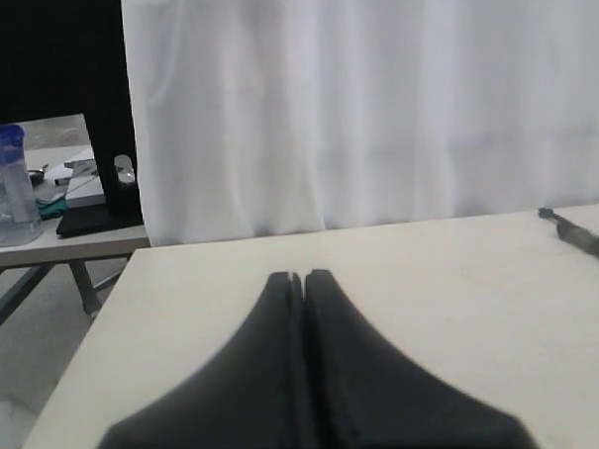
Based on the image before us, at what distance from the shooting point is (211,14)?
57.8 centimetres

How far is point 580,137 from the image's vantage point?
68.5 cm

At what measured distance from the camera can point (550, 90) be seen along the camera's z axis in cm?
65.2

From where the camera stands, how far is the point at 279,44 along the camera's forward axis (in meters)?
0.593

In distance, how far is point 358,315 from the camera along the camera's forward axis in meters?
0.094

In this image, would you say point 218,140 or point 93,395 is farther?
point 218,140

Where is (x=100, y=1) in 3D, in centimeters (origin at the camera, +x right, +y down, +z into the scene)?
(-30.6, -34.3, 73.9)

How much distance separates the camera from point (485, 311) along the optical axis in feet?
1.650

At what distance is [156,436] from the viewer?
0.178ft

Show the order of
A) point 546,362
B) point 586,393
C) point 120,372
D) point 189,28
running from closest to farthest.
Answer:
point 586,393, point 546,362, point 120,372, point 189,28

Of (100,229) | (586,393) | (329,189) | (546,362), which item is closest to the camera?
(586,393)

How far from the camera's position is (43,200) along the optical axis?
983 millimetres

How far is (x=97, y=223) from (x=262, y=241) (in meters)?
0.326

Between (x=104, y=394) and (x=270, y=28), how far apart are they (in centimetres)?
43.6

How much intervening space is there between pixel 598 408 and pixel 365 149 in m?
0.403

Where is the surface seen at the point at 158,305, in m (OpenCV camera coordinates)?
(-0.160, 0.092, 0.564)

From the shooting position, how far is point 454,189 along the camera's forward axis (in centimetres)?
70.8

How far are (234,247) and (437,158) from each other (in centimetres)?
31.0

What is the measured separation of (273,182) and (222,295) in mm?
180

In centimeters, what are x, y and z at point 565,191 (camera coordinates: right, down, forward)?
(39.1, -4.9, 72.0)

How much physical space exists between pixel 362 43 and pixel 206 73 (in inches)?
7.97

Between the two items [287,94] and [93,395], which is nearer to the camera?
[93,395]

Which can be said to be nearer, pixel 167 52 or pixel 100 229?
pixel 167 52
